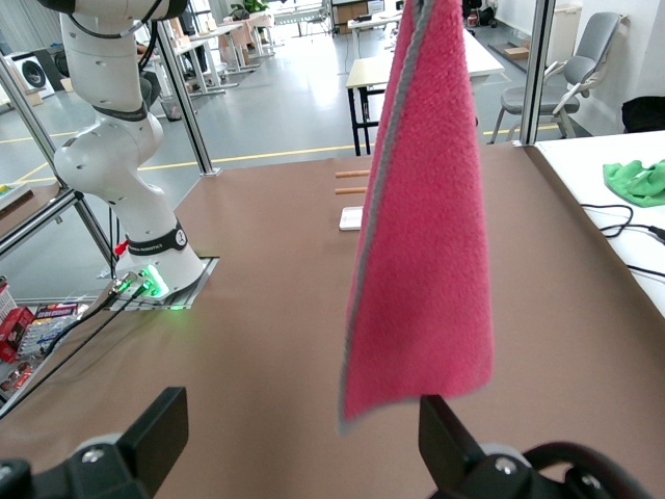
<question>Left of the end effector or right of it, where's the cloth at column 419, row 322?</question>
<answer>Right</answer>
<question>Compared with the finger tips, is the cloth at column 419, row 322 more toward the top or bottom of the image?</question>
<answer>Top</answer>
